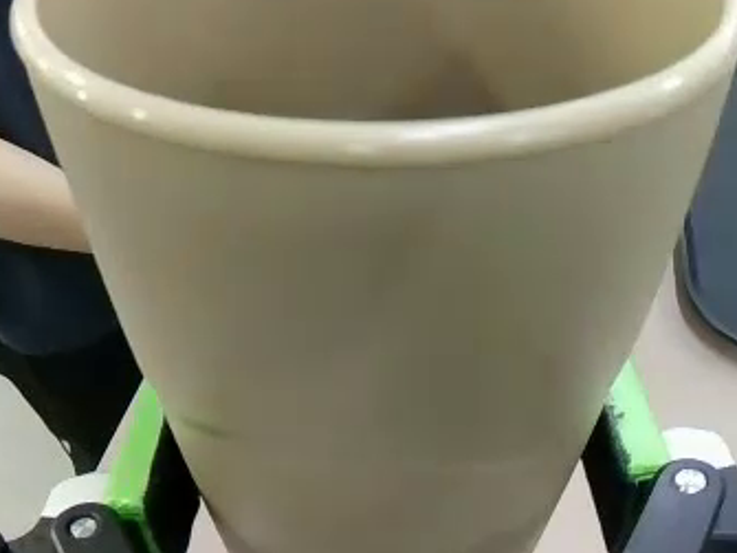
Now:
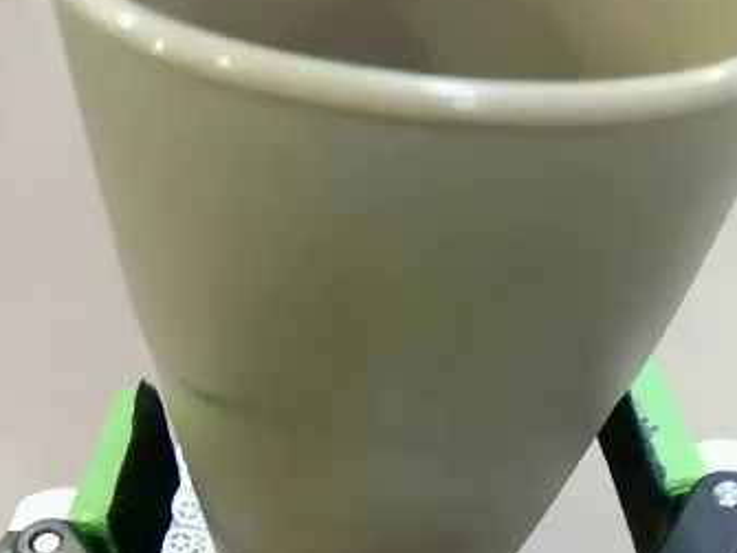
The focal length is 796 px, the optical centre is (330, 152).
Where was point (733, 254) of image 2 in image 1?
out of view
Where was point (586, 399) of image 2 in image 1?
on the gripper
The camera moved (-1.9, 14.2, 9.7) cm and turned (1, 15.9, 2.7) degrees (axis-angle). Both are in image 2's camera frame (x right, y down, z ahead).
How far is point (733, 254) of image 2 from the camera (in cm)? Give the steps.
In image 1: out of view, so can't triangulate
Estimated depth ≈ 27.7 cm
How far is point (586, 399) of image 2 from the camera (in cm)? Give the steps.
In image 1: it moves with the camera, so can't triangulate
Estimated depth ≈ 8.0 cm
